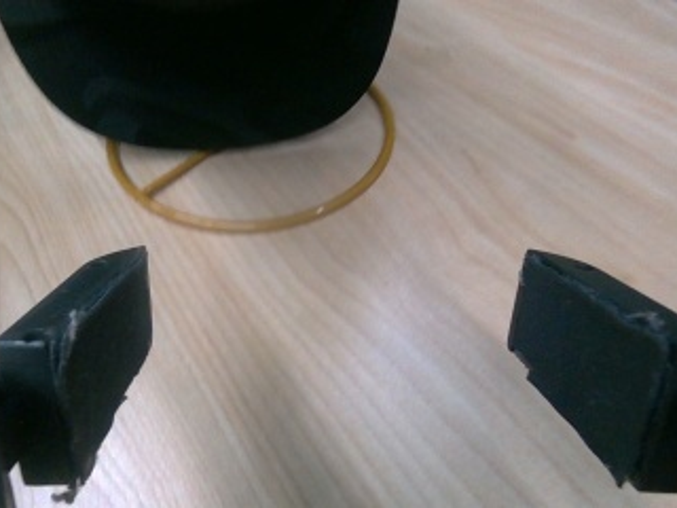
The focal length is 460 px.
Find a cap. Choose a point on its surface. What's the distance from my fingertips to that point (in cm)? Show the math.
Where the fingertips would meet: pixel (320, 289), depth ≈ 11.2 cm
Cap: pixel (199, 64), depth ≈ 21.0 cm
Ahead = object depth - fingertip depth = 21.0 - 11.2 = 9.8 cm
Right of the fingertips ≈ -4.7 cm
Down from the fingertips ≈ -9.5 cm
Total distance = √(ahead² + right² + down²) = √(9.8² + (-4.7)² + (-9.5)²) = 14.4 cm
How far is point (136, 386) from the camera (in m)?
0.169
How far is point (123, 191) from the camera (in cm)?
23.1
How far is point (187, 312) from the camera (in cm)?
18.8
